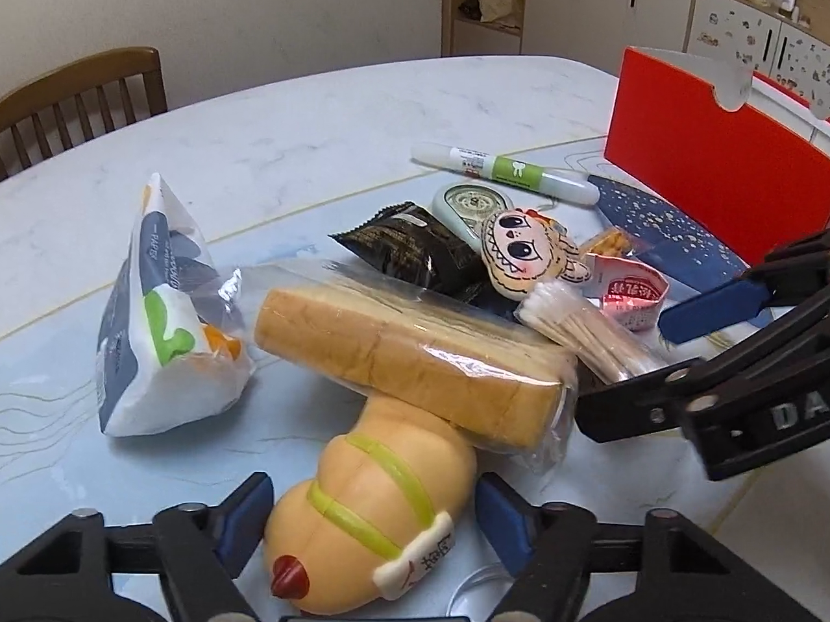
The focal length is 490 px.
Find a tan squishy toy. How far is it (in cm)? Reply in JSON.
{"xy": [352, 535], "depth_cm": 12.0}
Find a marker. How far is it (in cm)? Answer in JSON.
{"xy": [568, 187], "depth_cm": 30.4}
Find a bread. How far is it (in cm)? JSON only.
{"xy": [489, 377], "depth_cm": 13.3}
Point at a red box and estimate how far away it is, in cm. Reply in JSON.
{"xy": [720, 140], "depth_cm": 25.4}
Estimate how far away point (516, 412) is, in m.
0.130
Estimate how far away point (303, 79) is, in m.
0.506
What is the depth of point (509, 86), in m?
0.491
